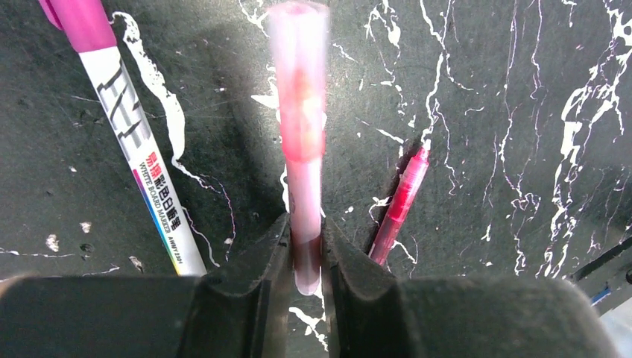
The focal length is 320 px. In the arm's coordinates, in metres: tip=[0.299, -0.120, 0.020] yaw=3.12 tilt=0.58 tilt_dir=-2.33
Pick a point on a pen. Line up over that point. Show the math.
Pen: at (77, 16)
Going straight down, the gripper lands at: (305, 220)
Gap right in the picture ≈ -0.067 m
Gap up in the picture ≈ 0.084 m
Picture right, in the arm's axes = (cos(yaw), sin(yaw)) = (cos(3.12), sin(3.12)) = (-1.000, 0.022)
Picture up, in the arm's axes = (-sin(yaw), cos(yaw)) = (-0.022, -1.000)
Move = gap right × picture right + gap up × picture up = -0.067 × (-1.000, 0.022) + 0.084 × (-0.022, -1.000) = (0.065, -0.085) m
Target = tip + move = (0.299, -0.120) + (0.065, -0.085) = (0.364, -0.205) m
Distance to move = √(0.065² + (-0.085)²) = 0.107 m
Lined up before moving (within 0.02 m)? 0.107 ≥ 0.02, so no
